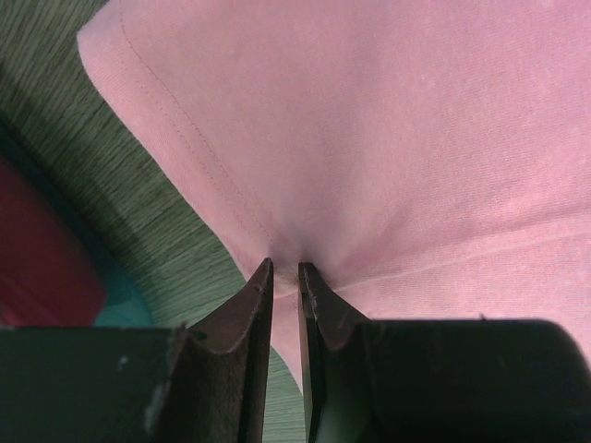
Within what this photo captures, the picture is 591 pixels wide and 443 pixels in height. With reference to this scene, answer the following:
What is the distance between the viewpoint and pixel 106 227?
194mm

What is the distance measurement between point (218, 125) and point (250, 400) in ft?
0.35

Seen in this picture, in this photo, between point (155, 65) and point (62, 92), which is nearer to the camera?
point (155, 65)

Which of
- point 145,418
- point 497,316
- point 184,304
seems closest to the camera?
point 145,418

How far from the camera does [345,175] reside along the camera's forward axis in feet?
0.43

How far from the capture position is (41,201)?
0.579 ft

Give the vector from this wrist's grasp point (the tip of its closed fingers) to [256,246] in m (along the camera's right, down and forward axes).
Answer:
(-0.015, -0.008, 0.012)

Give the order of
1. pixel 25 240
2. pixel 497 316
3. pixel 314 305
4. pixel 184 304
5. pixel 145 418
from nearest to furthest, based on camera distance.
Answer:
1. pixel 145 418
2. pixel 314 305
3. pixel 497 316
4. pixel 25 240
5. pixel 184 304

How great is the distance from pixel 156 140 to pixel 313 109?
0.07 meters

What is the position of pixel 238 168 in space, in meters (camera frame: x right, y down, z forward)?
(-0.024, -0.022, 0.148)

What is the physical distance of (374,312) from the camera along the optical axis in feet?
0.52

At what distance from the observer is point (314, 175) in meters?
0.14

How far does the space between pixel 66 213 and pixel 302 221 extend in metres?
0.13

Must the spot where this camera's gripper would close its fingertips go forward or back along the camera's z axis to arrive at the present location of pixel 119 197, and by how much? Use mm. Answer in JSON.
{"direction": "forward", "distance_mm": 30}

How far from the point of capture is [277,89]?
127mm

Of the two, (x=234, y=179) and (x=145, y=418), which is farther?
(x=234, y=179)

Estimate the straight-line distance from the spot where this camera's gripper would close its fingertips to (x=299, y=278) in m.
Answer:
0.01

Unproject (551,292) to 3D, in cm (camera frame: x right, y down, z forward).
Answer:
(8.7, 2.3, 12.2)

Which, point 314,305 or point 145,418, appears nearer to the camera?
point 145,418

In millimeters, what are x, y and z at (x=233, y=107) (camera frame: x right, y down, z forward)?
(-24, -44, 136)

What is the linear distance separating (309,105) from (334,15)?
0.094 feet

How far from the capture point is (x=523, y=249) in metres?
0.12

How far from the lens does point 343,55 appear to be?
0.11 m

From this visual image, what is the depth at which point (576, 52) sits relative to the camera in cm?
9.0

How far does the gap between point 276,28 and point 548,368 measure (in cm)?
11.7

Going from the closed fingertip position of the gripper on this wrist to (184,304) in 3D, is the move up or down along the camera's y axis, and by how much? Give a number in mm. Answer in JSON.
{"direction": "down", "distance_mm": 26}
